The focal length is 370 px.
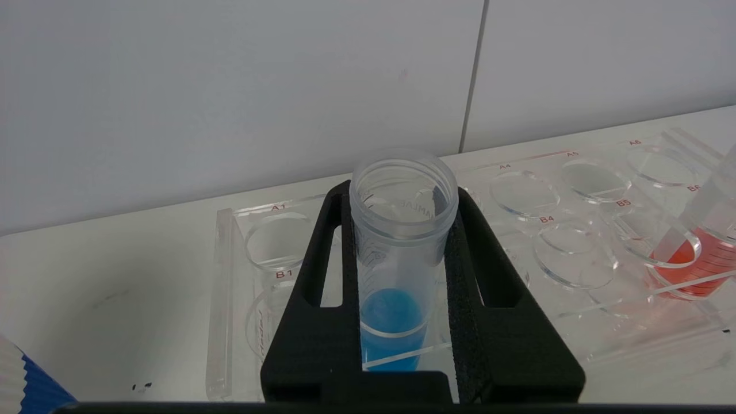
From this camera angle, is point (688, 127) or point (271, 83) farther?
point (688, 127)

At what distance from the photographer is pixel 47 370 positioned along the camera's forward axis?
0.667ft

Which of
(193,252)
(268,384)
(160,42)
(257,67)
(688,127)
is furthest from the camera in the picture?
(688,127)

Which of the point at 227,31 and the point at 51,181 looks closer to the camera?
the point at 227,31

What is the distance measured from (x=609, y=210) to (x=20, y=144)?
14.99 inches

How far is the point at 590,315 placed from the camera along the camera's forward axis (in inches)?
8.22

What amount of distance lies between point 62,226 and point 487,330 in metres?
0.318

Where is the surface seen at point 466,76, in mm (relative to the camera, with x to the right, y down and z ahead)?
(76, -95, 276)

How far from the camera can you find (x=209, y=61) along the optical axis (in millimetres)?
222

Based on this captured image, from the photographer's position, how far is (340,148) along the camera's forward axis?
0.293 meters

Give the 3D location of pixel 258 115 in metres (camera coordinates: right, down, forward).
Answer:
(-0.073, -0.061, 0.255)

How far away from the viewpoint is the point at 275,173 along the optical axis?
0.294m

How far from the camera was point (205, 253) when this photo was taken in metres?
0.261

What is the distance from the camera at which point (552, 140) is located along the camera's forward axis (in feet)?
1.108

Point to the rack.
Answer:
[275, 253]

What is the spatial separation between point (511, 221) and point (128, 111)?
254 mm

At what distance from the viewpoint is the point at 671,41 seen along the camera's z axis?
0.304m

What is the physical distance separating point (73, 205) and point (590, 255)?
0.350 meters
